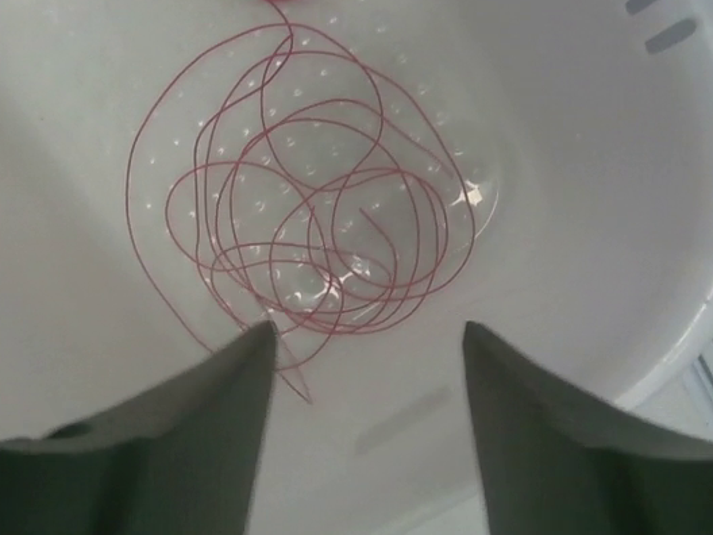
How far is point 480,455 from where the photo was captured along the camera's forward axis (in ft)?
0.403

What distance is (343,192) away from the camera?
0.948ft

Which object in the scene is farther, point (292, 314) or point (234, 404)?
point (292, 314)

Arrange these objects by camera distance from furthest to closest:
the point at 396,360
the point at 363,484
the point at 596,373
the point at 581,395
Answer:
the point at 396,360 → the point at 363,484 → the point at 596,373 → the point at 581,395

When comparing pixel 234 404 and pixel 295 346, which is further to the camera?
pixel 295 346

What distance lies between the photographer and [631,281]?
0.161m

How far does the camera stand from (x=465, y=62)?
262 millimetres

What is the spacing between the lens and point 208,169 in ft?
0.968

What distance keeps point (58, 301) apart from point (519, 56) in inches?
9.52

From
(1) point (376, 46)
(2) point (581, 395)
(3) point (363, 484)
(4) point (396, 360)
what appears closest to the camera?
(2) point (581, 395)

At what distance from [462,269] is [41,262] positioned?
0.215 meters

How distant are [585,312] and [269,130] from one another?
18.9cm

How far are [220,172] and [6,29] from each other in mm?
137

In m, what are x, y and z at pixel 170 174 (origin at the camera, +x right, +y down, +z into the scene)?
(-0.104, -0.052, 0.298)

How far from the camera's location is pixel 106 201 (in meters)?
0.299

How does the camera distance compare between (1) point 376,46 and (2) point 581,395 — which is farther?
(1) point 376,46

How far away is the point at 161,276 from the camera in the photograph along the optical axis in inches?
11.96

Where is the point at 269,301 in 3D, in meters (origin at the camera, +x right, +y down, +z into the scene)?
(-0.050, 0.020, 0.303)

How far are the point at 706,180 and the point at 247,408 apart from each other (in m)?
0.134

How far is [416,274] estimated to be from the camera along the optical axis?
292 millimetres

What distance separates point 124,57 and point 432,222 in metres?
0.189

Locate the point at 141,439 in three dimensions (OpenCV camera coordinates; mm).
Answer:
(-29, 23, 70)

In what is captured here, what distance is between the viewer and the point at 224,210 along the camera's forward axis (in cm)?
29.8
